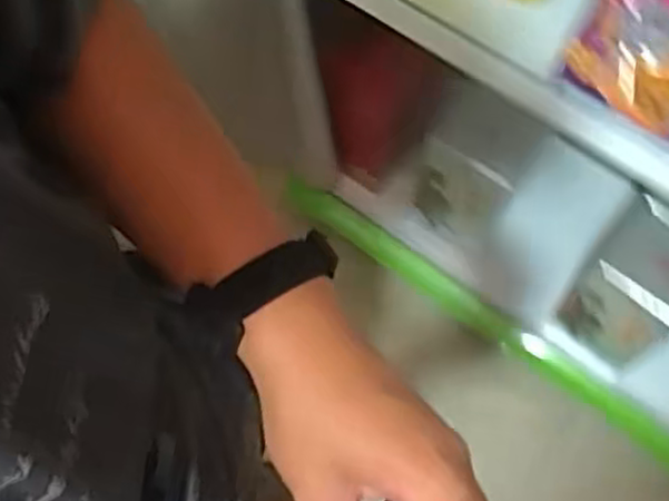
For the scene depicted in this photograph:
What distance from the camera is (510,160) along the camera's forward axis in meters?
1.172

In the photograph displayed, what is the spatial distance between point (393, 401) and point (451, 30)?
666 millimetres

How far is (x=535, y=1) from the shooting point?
91.0cm

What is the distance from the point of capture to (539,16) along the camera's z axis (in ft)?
2.967

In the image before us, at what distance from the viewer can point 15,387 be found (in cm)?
30.7

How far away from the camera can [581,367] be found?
1402 millimetres

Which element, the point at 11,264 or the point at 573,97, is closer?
the point at 11,264

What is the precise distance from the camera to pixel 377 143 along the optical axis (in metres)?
1.410

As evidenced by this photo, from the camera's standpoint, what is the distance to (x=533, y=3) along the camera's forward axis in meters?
0.912

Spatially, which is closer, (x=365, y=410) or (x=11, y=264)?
(x=11, y=264)

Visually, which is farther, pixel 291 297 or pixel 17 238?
pixel 291 297

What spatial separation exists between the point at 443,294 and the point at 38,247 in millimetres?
1207

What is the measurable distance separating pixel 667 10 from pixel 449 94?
411 millimetres

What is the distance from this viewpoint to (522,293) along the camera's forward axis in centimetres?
147.8

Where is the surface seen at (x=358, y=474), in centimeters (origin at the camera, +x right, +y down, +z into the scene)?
(1.1, 9.9, 35.8)

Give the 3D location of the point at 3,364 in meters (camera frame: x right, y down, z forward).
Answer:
(-0.121, 0.042, 0.297)

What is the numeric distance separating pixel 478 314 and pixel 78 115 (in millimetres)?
1159

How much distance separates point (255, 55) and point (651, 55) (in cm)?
45.4

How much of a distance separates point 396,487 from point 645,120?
0.626 metres

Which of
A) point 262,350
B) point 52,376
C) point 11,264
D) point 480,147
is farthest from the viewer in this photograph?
point 480,147

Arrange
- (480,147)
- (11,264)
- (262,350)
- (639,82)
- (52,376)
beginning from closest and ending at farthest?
(11,264) → (52,376) → (262,350) → (639,82) → (480,147)

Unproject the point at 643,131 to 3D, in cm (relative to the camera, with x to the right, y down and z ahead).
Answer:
(32.4, -12.4, 86.3)

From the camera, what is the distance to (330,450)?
364 millimetres
